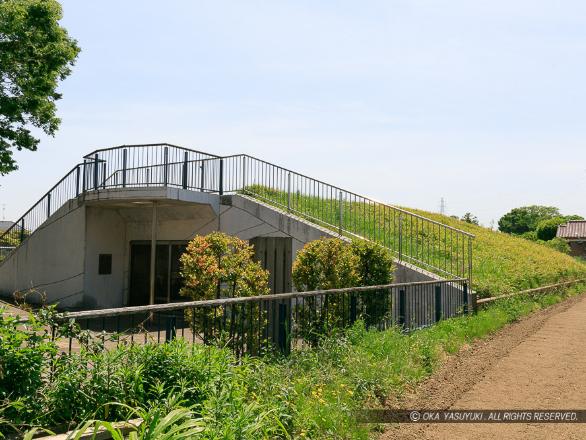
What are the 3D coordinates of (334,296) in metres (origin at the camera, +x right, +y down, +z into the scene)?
(0.74, 1.38, 8.48)

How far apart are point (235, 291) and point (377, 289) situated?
2.70 m

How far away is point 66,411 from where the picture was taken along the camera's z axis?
345 cm

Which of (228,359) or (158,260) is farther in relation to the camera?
(158,260)

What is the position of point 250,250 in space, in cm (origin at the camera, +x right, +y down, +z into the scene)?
(-106, 74, 1162)

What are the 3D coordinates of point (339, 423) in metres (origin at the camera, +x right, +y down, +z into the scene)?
(0.44, 1.92, 4.49)

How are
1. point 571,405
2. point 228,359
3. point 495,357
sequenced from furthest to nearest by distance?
point 495,357, point 571,405, point 228,359

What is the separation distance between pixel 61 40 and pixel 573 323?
17.9 metres

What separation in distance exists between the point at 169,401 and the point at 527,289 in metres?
13.2

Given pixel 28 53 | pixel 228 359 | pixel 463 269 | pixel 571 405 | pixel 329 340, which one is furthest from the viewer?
pixel 28 53

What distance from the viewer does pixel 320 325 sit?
780 cm

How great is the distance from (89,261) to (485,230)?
1993cm

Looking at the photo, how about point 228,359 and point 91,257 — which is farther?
point 91,257

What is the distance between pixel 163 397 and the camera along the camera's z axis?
3.84 metres

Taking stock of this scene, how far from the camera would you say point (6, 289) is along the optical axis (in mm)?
18112

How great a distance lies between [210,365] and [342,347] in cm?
293

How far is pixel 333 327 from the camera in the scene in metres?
7.86

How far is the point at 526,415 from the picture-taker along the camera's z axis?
17.8ft

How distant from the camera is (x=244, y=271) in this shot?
8822mm

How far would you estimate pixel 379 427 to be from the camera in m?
4.85

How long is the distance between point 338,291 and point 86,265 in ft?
37.1

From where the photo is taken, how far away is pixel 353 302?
808cm

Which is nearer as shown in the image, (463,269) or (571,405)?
(571,405)
